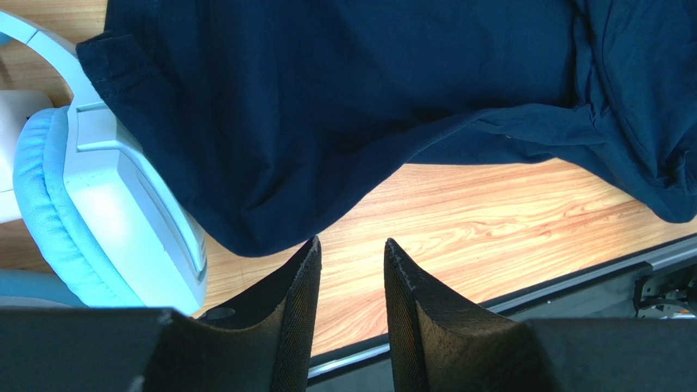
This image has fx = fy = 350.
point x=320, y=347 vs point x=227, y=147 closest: Point x=227, y=147
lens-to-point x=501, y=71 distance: 11.2 in
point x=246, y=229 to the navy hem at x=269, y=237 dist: 0.6 in
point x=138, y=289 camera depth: 6.3 in
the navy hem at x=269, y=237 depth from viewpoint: 9.1 in
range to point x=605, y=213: 14.8 in
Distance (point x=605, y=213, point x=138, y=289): 16.9 in
